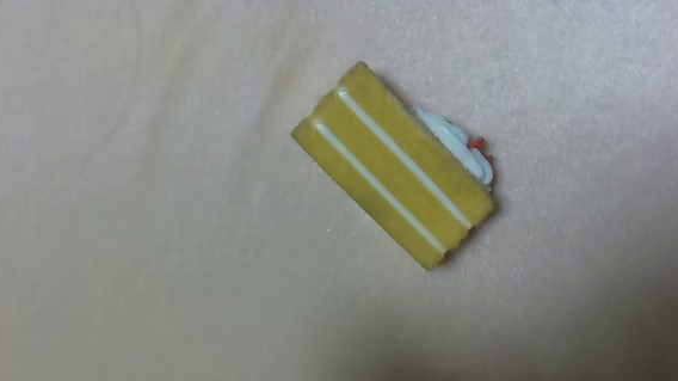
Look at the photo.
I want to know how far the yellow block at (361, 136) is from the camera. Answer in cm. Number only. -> 23.2
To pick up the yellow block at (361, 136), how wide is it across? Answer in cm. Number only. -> 3.2
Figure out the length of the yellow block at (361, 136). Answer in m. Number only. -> 0.063
